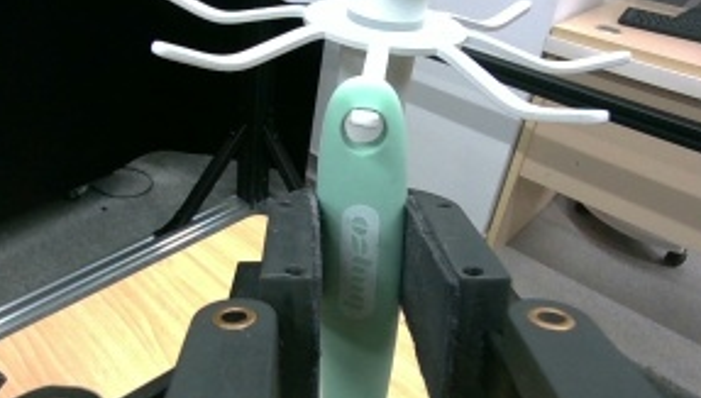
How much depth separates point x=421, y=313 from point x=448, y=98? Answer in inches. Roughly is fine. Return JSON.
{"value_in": 58}
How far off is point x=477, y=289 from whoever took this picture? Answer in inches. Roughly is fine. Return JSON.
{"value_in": 3}
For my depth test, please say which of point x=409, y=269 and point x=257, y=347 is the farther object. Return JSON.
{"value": "point x=409, y=269"}
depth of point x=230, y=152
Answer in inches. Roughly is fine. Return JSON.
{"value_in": 66}
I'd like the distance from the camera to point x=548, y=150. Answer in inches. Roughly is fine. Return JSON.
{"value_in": 58}
